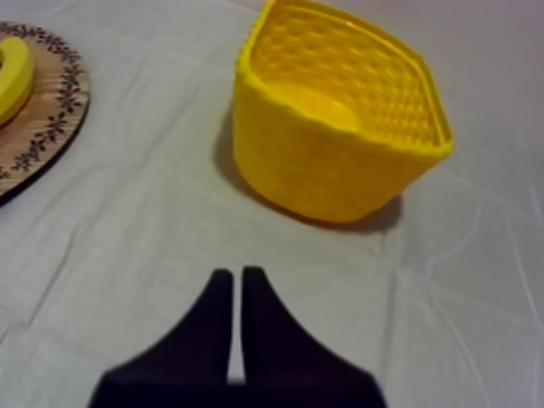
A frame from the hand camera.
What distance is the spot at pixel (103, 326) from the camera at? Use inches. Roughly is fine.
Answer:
10 inches
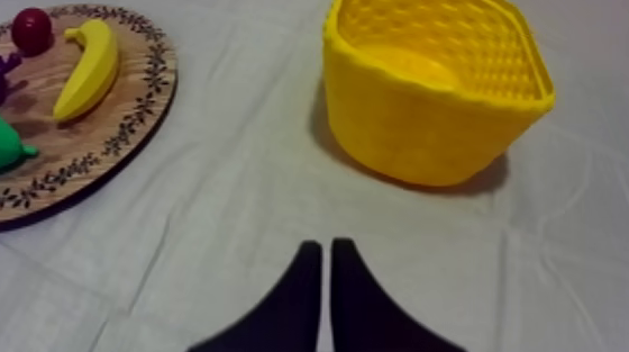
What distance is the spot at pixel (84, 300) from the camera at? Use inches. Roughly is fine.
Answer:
10 inches
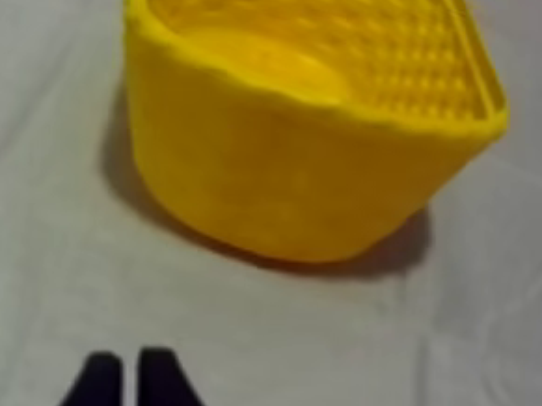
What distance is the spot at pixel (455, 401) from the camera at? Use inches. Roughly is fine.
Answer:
13 inches
